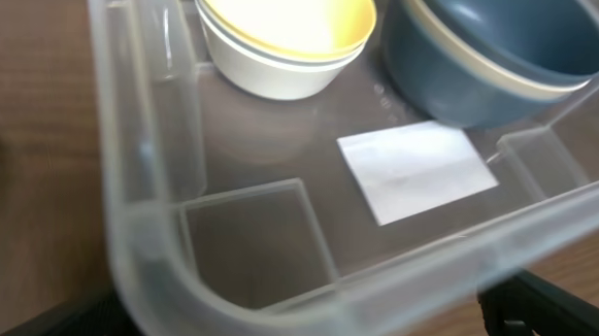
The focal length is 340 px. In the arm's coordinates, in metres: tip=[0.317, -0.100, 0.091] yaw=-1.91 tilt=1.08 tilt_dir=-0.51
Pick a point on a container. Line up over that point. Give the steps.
Container: at (256, 259)
Where the gripper would land: (249, 324)
Offset right in the picture ~ 0.000 m
Offset up in the picture ~ 0.035 m
Picture right, in the arm's axes = (cos(yaw), sin(yaw)) = (cos(-1.91), sin(-1.91)) = (-0.333, -0.943)
Picture up, in the arm's axes = (-sin(yaw), cos(yaw)) = (0.943, -0.333)
Move = offset right * picture right + offset up * picture up = 0.000 * (-0.333, -0.943) + 0.035 * (0.943, -0.333) = (0.033, -0.012) m
Goal = tip + move = (0.317, -0.100) + (0.033, -0.012) = (0.350, -0.112) m
Length of the move = sqrt(0.033**2 + (-0.012)**2) = 0.035 m
Lined up to begin with (within 0.02 m)? 0.035 >= 0.02, so no
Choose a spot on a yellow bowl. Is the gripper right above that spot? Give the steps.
Yellow bowl: at (300, 12)
Where the gripper would land: (249, 324)
Offset right in the picture ~ 0.010 m
Offset up in the picture ~ 0.225 m
Picture right, in the arm's axes = (cos(yaw), sin(yaw)) = (cos(-1.91), sin(-1.91)) = (-0.333, -0.943)
Picture up, in the arm's axes = (-sin(yaw), cos(yaw)) = (0.943, -0.333)
Move = offset right * picture right + offset up * picture up = 0.010 * (-0.333, -0.943) + 0.225 * (0.943, -0.333) = (0.209, -0.084) m
Goal = tip + move = (0.317, -0.100) + (0.209, -0.084) = (0.526, -0.184) m
Length of the move = sqrt(0.209**2 + (-0.084)**2) = 0.225 m
Lined up (within 0.02 m)? 0.225 >= 0.02, so no
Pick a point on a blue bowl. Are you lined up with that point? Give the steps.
Blue bowl: at (508, 10)
Where the gripper would land: (249, 324)
Offset right in the picture ~ 0.202 m
Offset up in the picture ~ 0.269 m
Picture right, in the arm's axes = (cos(yaw), sin(yaw)) = (cos(-1.91), sin(-1.91)) = (-0.333, -0.943)
Picture up, in the arm's axes = (-sin(yaw), cos(yaw)) = (0.943, -0.333)
Move = offset right * picture right + offset up * picture up = 0.202 * (-0.333, -0.943) + 0.269 * (0.943, -0.333) = (0.186, -0.280) m
Goal = tip + move = (0.317, -0.100) + (0.186, -0.280) = (0.503, -0.380) m
Length of the move = sqrt(0.186**2 + (-0.280)**2) = 0.336 m
Lined up (within 0.02 m)? 0.336 >= 0.02, so no
